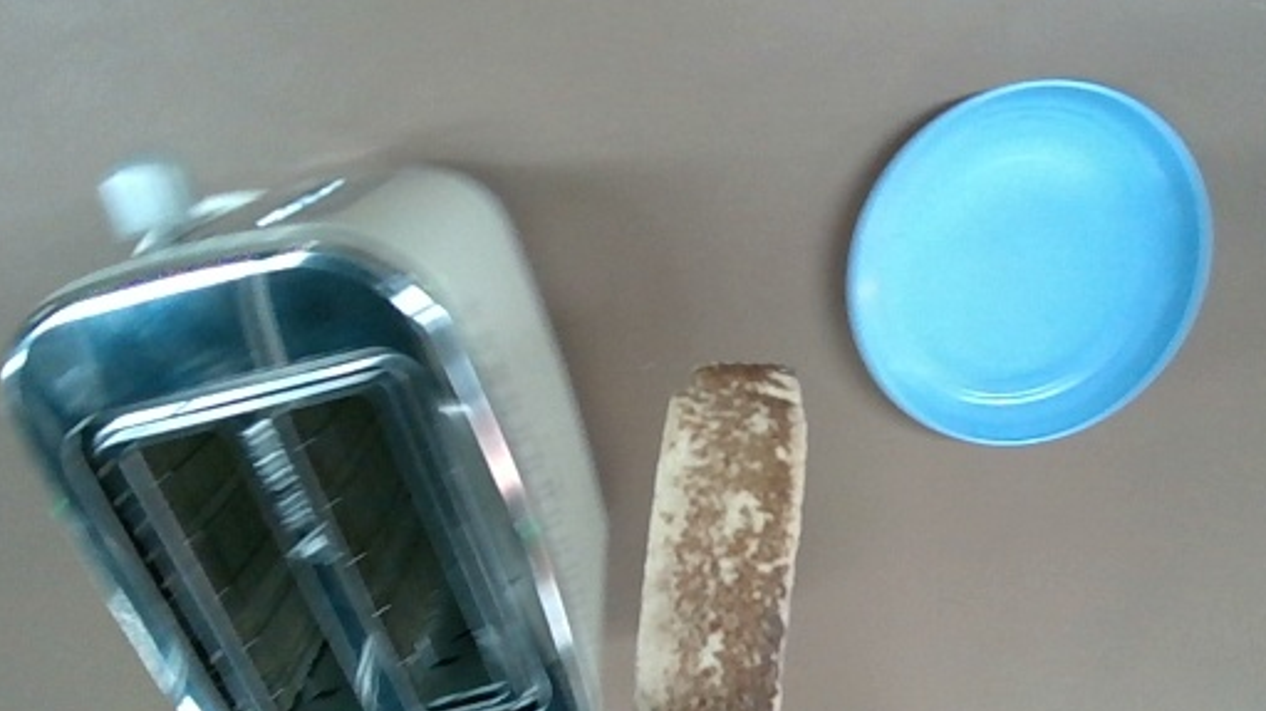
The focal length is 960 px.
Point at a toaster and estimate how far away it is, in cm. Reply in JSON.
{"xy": [325, 553], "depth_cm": 34.9}
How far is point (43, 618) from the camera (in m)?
0.536
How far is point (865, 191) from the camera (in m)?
0.507
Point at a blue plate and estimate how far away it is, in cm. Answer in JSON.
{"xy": [1029, 263], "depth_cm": 52.7}
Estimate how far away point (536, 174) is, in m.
0.480
